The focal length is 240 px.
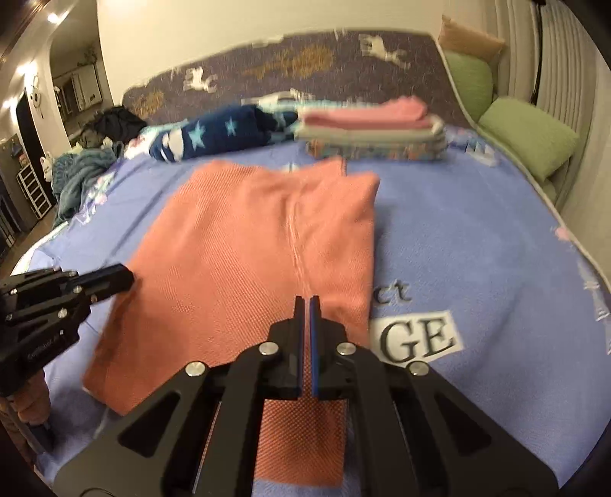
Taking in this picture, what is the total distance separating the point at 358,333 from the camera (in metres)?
0.118

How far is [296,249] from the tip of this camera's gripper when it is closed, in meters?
0.045

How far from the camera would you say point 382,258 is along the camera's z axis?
0.171m

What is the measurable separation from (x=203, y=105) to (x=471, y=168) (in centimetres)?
116.0

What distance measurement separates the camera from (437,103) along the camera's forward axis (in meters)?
0.779

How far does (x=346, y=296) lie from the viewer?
0.133m

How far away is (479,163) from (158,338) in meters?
0.491

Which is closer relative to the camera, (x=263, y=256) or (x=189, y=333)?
(x=189, y=333)

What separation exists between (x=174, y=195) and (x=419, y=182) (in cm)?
27.7

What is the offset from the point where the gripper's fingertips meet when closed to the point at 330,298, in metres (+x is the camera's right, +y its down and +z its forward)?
(0.013, -0.005, 0.005)

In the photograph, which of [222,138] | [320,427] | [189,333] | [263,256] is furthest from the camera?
[222,138]

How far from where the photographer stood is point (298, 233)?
0.172m

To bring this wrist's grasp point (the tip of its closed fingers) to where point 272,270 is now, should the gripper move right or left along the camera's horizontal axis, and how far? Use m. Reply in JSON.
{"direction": "left", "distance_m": 0.022}

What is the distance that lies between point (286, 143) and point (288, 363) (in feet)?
1.287

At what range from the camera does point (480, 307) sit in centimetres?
12.7

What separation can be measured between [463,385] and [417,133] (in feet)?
1.004

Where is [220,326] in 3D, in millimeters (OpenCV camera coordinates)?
(-49, 48, 123)

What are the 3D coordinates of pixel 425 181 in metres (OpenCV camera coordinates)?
(0.145, -0.074, 0.253)

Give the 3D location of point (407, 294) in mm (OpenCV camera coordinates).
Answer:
(69, 35, 146)

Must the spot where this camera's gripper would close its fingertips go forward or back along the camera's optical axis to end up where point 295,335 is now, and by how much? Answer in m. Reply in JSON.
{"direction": "back", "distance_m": 0.041}

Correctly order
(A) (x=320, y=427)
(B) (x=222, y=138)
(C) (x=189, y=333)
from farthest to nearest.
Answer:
(B) (x=222, y=138), (C) (x=189, y=333), (A) (x=320, y=427)

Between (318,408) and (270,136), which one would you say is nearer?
(318,408)

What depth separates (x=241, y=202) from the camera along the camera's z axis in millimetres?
201

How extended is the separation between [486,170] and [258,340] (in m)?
0.420

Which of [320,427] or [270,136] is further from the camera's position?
[270,136]

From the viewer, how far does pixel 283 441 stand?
7.7 cm

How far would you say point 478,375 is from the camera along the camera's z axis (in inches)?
3.73
